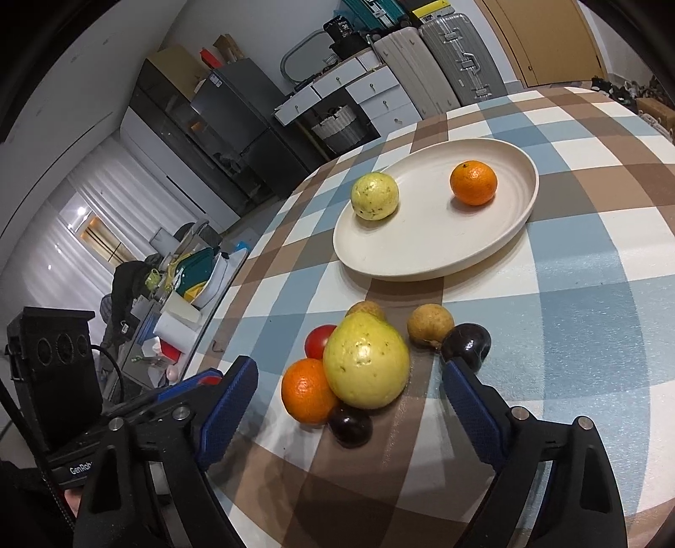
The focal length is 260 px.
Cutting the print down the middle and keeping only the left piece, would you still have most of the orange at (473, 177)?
no
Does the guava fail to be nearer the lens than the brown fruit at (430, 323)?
yes
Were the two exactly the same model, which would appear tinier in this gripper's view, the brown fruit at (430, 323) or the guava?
the guava
